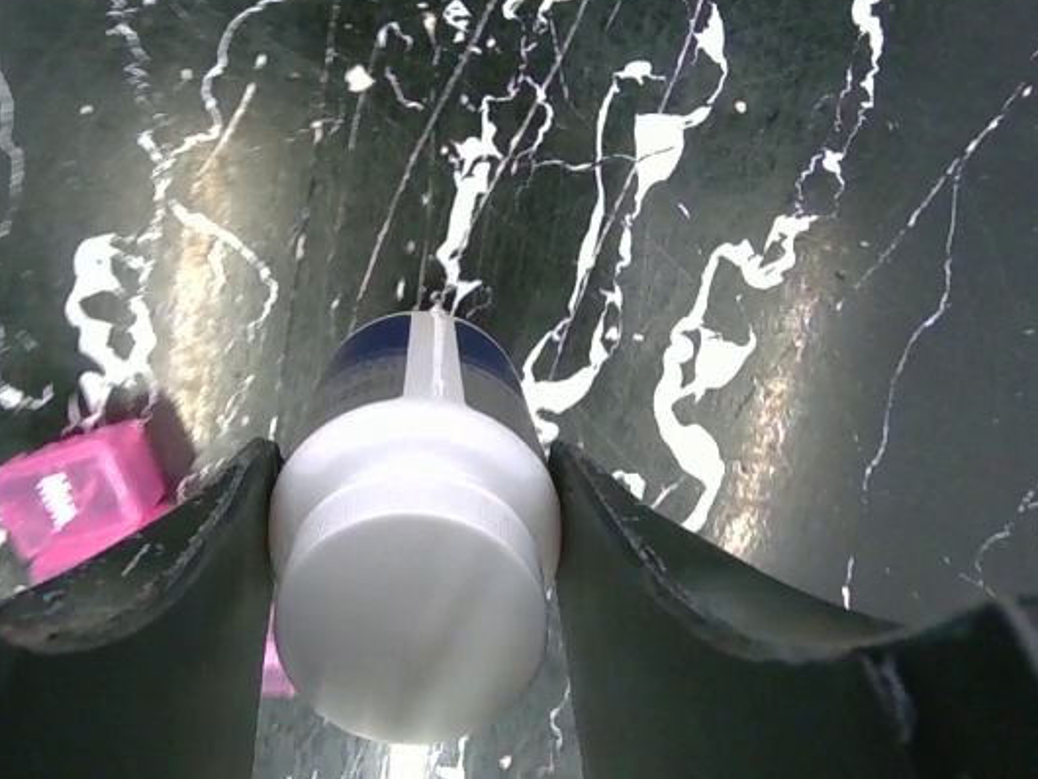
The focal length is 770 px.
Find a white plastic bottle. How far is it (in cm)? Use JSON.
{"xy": [412, 502], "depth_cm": 10.5}
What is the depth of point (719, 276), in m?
0.208
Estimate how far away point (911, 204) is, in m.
0.200
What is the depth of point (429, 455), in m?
0.117
